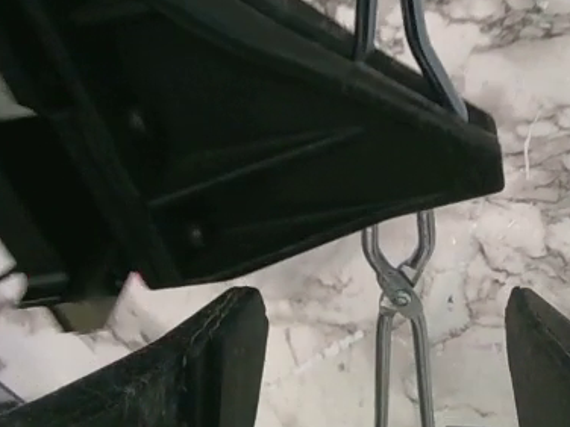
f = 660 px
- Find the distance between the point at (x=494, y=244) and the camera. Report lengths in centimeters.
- About 35.7 cm from the camera.
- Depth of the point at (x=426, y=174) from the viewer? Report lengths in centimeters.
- I'd estimate 15.0 cm.
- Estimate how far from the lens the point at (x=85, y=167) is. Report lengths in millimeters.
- 139 mm, roughly.
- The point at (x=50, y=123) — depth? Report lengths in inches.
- 5.3 in from the camera.
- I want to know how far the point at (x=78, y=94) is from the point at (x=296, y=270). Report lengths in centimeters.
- It comes to 32.4 cm.
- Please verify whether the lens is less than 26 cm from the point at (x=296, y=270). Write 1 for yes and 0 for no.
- 0
